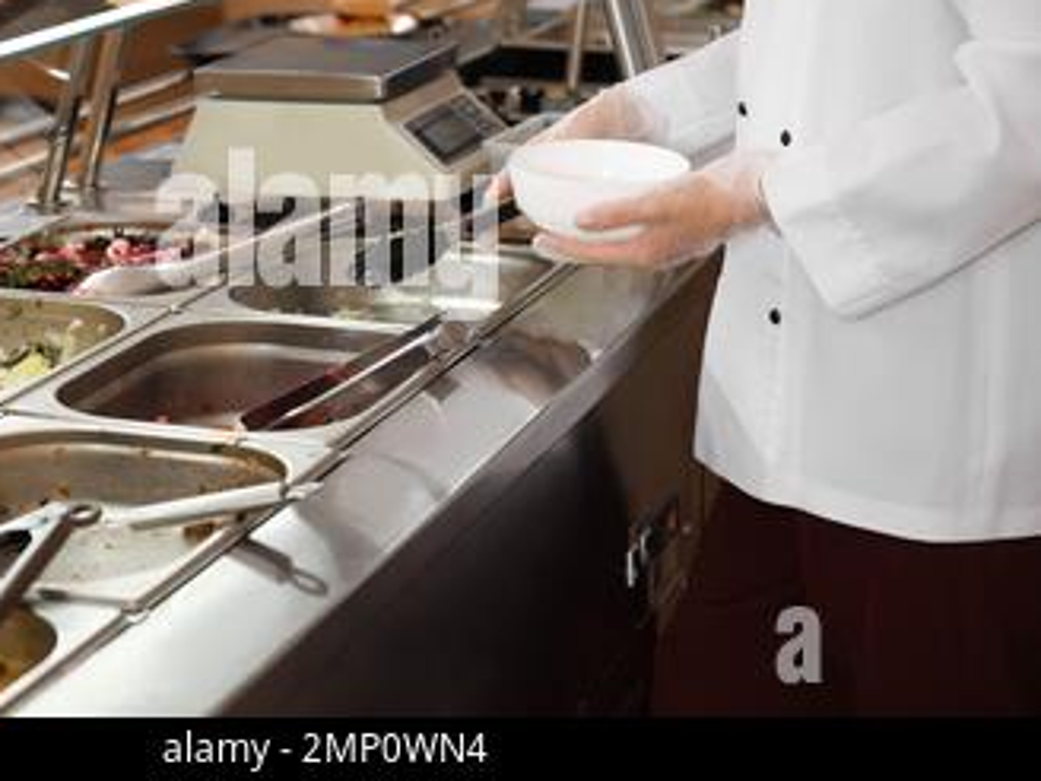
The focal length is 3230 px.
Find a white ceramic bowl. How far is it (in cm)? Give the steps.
Pixel: (588, 179)
Endpoints: (515, 192), (690, 166)
Apparent span = sqrt((690 - 515)^2 + (192 - 166)^2) = 177 px
Real span ≈ 12.1 cm
Depth = focal length * real span / apparent span = 3230 * 12.1 / 177 = 220.8 cm
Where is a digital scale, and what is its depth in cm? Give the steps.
Pixel: (338, 122)
Endpoints: (195, 122), (503, 122)
Apparent span = 503 - 195 = 308 px
Real span ≈ 25.6 cm
Depth = focal length * real span / apparent span = 3230 * 25.6 / 308 = 268.5 cm
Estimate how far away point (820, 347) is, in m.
2.22
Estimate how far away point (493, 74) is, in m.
3.15
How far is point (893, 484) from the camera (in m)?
2.20
